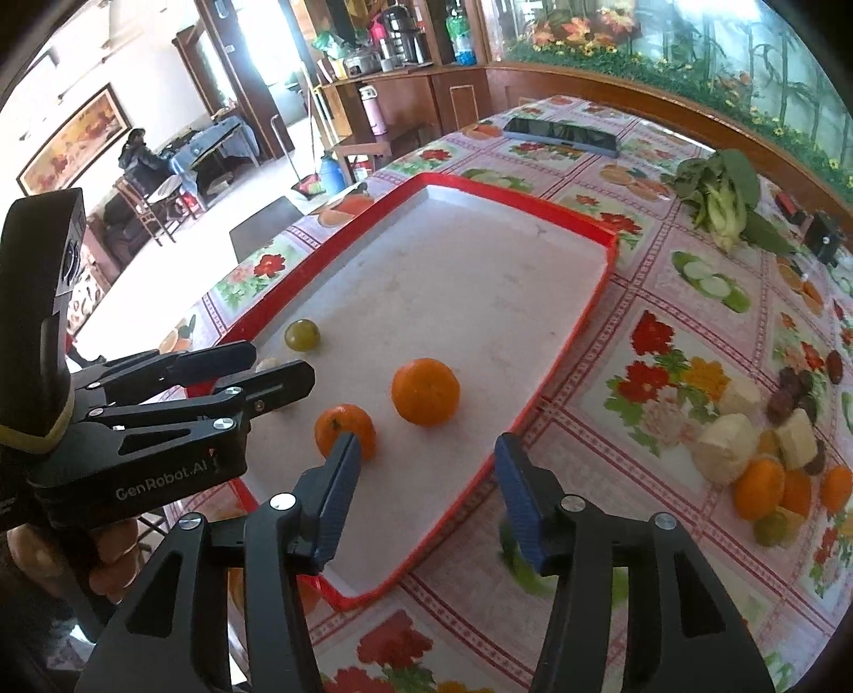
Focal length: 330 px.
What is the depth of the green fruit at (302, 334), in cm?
23.0
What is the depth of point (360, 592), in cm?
13.7
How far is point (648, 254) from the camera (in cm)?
22.0
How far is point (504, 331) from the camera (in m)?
0.207
